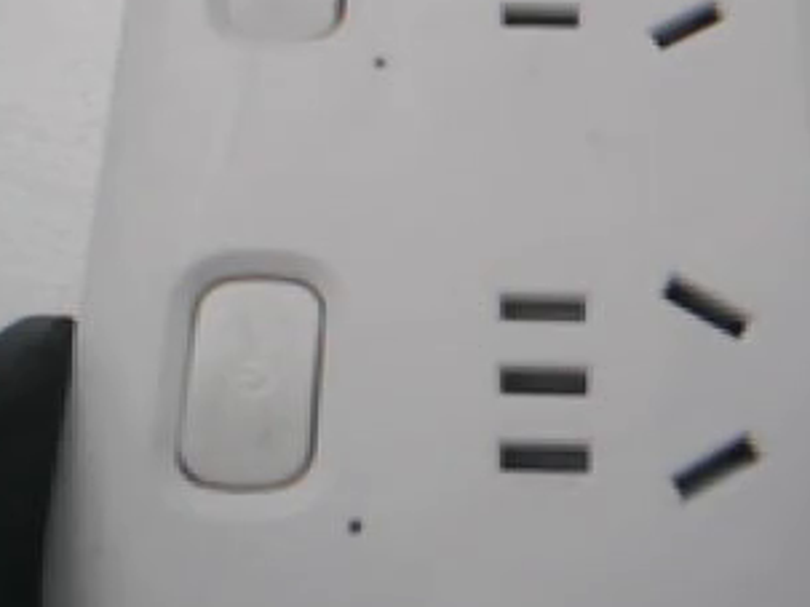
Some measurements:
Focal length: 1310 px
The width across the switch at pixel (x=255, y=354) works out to 1 centimeter.
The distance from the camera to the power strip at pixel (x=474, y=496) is 11 centimeters.
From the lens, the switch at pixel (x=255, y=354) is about 11 centimeters away.
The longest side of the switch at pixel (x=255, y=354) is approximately 2 centimeters.
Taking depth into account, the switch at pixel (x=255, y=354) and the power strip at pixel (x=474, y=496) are 2 centimeters apart.
